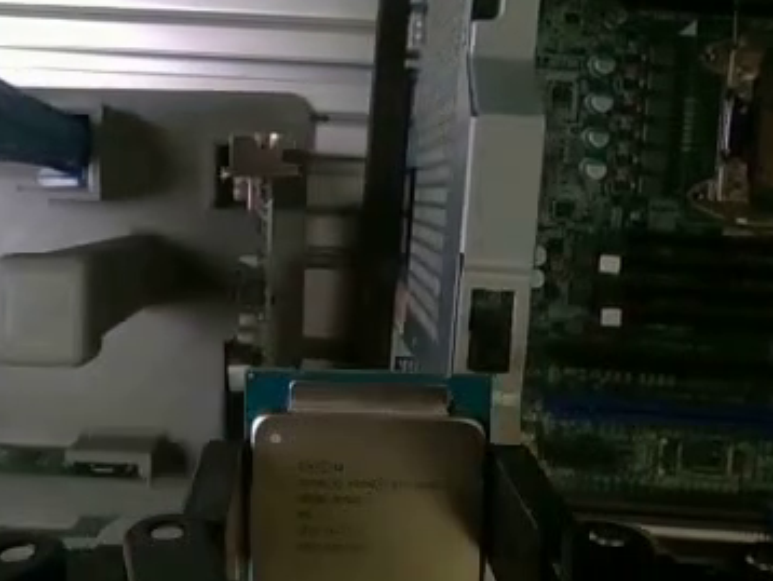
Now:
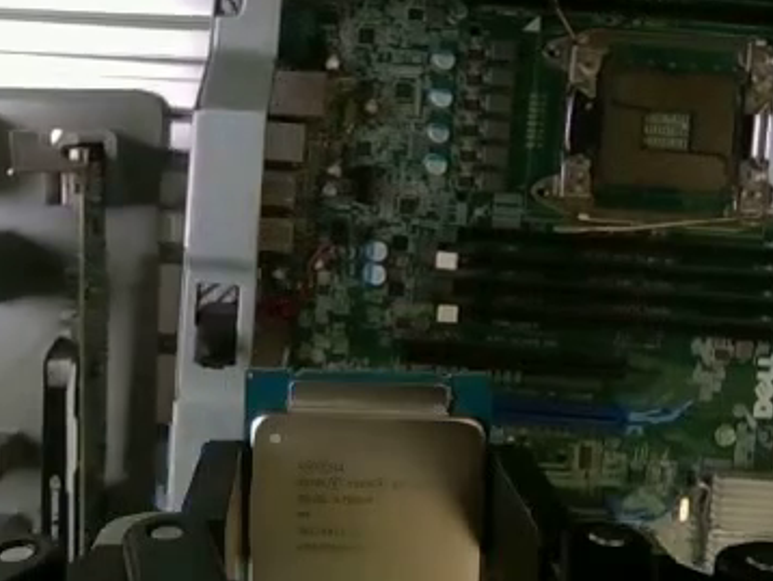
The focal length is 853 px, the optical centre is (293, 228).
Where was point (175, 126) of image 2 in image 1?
[320, 129]
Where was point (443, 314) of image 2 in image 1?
[607, 317]
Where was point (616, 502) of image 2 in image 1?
[771, 505]
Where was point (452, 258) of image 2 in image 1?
[615, 261]
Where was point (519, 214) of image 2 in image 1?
[674, 218]
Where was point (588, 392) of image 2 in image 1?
[742, 395]
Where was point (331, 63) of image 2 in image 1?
hidden
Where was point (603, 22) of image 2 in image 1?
[760, 26]
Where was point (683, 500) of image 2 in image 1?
out of view
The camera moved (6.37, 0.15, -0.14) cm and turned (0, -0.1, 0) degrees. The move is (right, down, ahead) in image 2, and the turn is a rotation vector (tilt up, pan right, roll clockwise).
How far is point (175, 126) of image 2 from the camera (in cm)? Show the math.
Match in image 1: (320, 129)
Lens distortion: small
Corrected for the turn = (320, 129) rotated by (0, 0.1, 0) degrees = (321, 129)
Shift in x = 321 − 175 = 146 px
Pixels from centre = 321 − 293 = 28 px
Depth = (focal length × move right − pixels from centre × move ahead) ÷ shift = (853 × 6.37 − 28 × (-0.14)) ÷ 146 = (5433.61 − (-3.92)) ÷ 146 = 5437.53 ÷ 146 = 37.2 cm
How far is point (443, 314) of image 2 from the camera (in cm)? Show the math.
Match in image 1: (607, 317)
Lens distortion: small
Corrected for the turn = (607, 317) rotated by (0, 0.1, 0) degrees = (609, 317)
Shift in x = 609 − 443 = 166 px
Pixels from centre = 609 − 293 = 316 px
Depth = (focal length × move right − pixels from centre × move ahead) ÷ shift = (853 × 6.37 − 316 × (-0.14)) ÷ 166 = (5433.61 − (-44.24)) ÷ 166 = 5477.85 ÷ 166 = 33.0 cm
